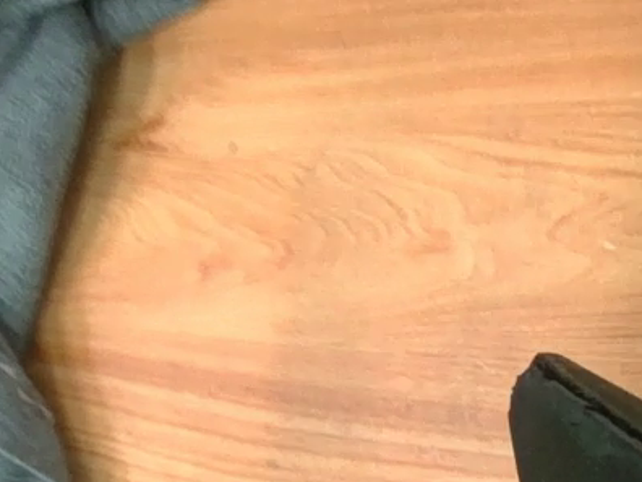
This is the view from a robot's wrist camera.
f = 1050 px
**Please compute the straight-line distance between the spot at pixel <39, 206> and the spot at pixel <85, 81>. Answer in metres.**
0.042 metres

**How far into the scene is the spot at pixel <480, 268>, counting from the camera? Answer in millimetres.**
280 millimetres

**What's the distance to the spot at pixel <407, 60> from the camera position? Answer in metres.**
0.297 metres

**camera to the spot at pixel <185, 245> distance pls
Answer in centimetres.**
32.6 centimetres

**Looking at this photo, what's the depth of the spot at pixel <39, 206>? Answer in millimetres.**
327 millimetres

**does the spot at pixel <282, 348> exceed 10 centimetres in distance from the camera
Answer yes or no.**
yes

